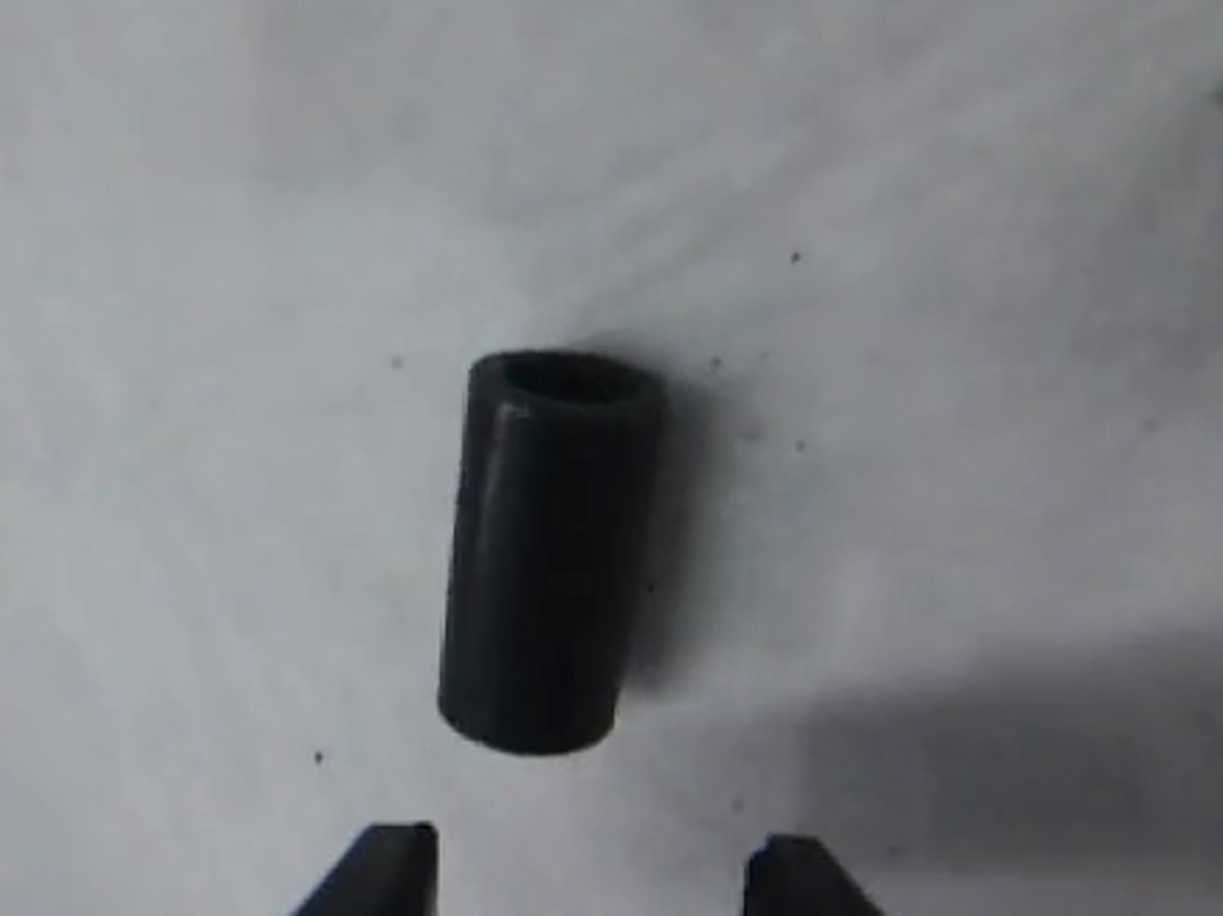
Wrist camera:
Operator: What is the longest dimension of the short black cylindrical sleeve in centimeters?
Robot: 3.8
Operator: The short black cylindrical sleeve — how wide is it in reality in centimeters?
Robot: 1.8
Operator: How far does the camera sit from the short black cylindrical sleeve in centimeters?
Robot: 12.2
